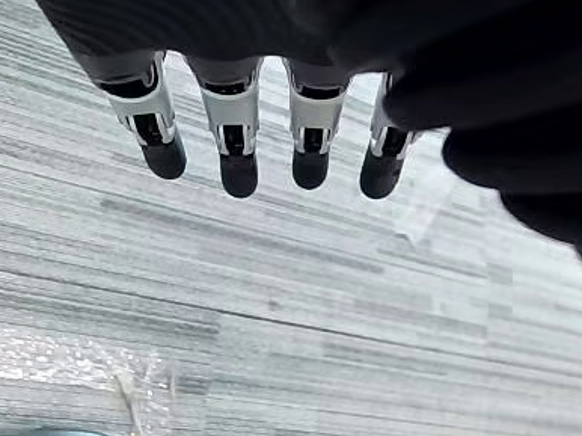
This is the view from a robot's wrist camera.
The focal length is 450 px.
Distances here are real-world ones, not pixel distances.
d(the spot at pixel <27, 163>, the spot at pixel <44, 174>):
0.8 inches
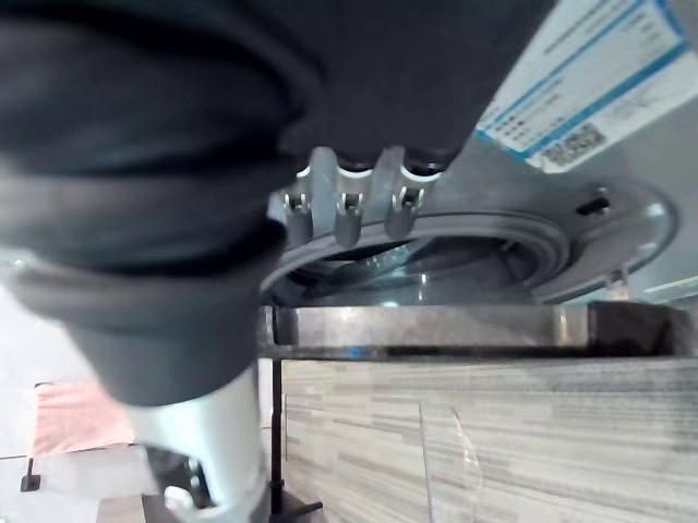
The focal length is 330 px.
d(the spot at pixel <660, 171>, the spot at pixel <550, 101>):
3.6 inches
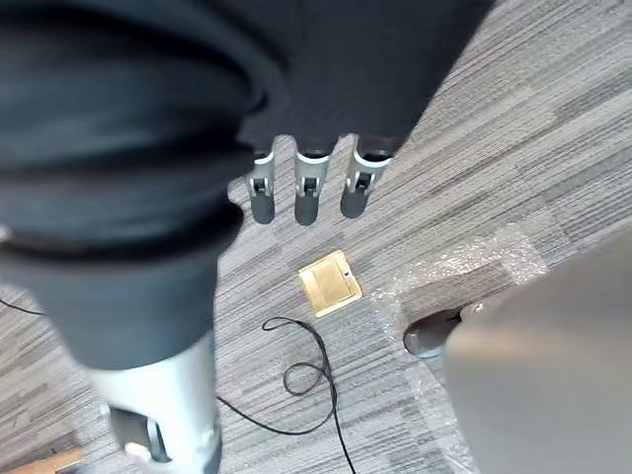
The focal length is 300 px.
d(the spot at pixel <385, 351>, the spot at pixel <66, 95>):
23.3 inches
